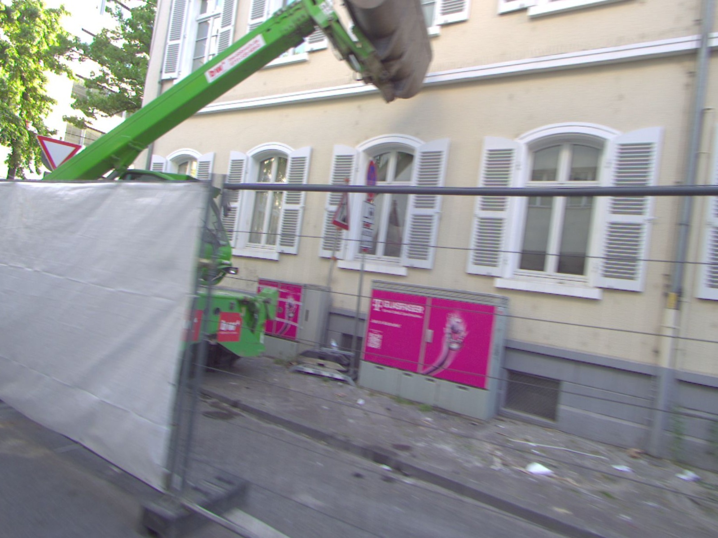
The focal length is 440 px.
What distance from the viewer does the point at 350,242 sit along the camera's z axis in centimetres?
794

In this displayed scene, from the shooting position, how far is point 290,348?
783cm

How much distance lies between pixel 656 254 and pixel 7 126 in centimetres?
3039

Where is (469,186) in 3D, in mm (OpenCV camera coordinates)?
(1700, -1225, 6796)

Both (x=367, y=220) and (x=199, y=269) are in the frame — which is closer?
(x=199, y=269)

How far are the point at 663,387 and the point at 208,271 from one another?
209 inches

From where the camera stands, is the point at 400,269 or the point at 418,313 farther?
the point at 400,269

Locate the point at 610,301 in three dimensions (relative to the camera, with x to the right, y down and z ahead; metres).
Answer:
(3.25, 0.41, 5.60)

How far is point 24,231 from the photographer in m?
3.60

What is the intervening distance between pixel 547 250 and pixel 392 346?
2.61 meters

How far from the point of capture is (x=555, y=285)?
5920mm

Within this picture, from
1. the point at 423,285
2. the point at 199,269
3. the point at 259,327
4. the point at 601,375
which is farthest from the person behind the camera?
the point at 423,285

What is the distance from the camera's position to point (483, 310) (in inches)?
229

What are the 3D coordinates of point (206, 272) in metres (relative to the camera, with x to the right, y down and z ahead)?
(-0.85, 0.02, 2.51)

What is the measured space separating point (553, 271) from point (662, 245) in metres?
1.33

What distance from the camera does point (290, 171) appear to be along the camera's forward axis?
8831mm

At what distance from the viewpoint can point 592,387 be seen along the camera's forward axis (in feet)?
18.2

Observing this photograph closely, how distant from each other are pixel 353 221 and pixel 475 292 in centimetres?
259

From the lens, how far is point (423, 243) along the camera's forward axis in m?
7.06

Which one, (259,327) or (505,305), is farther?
(259,327)

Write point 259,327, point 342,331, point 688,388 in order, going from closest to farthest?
point 688,388, point 259,327, point 342,331

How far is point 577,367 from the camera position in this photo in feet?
18.5

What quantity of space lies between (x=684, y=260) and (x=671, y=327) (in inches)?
30.6
